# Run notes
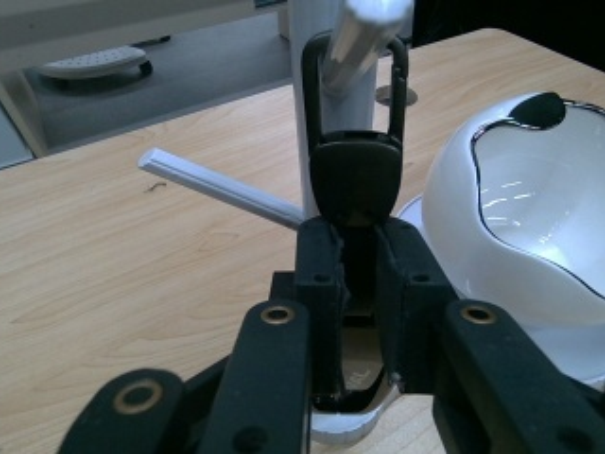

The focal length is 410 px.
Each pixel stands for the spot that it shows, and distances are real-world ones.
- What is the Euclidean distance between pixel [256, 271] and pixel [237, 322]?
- 0.042m
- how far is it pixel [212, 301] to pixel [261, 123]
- 0.214m
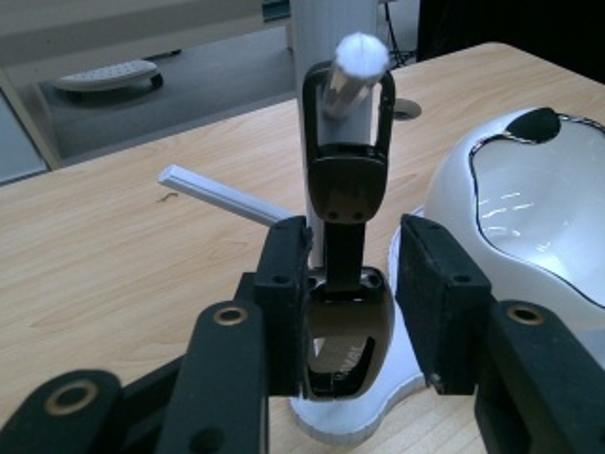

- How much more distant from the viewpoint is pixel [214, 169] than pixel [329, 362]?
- 0.244m
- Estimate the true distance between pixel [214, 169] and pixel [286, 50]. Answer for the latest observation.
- 1.808m
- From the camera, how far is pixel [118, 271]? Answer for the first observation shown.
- 0.297m
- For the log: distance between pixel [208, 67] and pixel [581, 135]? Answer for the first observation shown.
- 1.764m
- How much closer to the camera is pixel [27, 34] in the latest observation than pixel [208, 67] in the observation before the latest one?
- 0.661m
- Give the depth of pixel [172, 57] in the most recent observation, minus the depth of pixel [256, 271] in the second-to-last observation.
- 1.717m
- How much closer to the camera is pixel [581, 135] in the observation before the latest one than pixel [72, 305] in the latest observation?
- 0.050m
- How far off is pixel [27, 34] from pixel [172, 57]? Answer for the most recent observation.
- 0.944m
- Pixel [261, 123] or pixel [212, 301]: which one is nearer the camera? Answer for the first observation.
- Pixel [212, 301]
